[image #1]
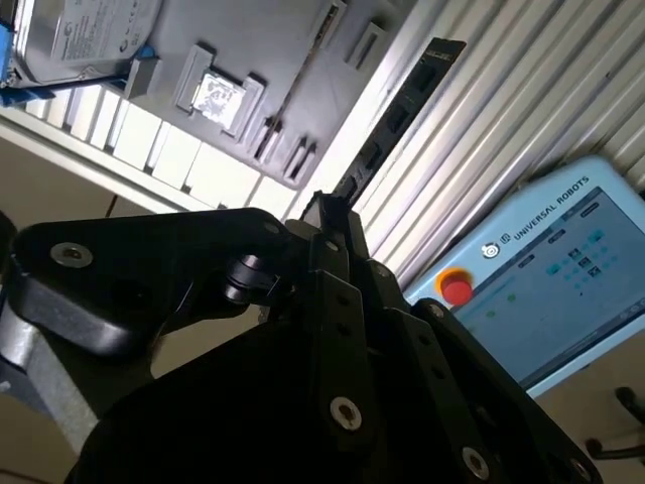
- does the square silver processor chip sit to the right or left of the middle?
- Left.
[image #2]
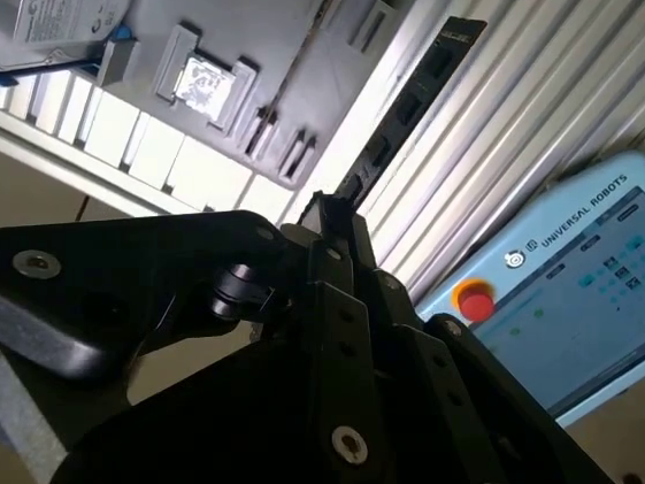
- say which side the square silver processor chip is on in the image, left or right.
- Left.
